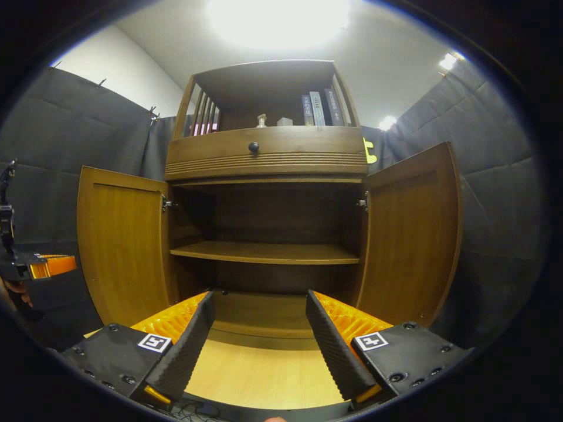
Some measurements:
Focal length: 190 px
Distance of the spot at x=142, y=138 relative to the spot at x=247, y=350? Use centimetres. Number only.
159.4
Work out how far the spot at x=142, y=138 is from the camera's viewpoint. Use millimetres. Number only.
1033
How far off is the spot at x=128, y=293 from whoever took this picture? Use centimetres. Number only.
31.0
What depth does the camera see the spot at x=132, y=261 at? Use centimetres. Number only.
34.6
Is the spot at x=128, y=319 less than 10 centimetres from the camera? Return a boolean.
false
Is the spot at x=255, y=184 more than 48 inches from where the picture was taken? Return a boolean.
false
